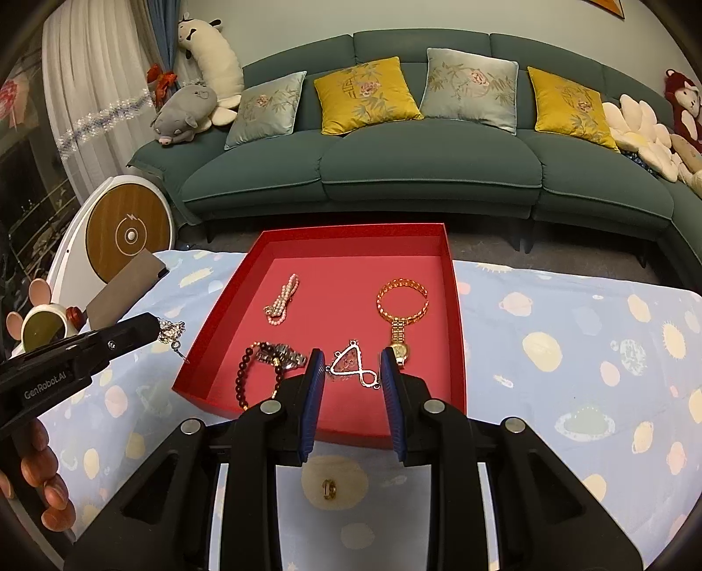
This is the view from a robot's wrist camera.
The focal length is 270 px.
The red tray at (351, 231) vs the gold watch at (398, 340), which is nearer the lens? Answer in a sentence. It's the gold watch.
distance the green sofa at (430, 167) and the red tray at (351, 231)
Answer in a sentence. The distance is about 20.3 in.
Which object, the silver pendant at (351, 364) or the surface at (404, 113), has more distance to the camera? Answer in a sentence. The more distant is the surface at (404, 113).
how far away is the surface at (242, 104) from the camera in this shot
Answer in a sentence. The depth is 44.2 in.
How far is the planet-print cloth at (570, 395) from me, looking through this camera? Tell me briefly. Estimated at 6.8 in.
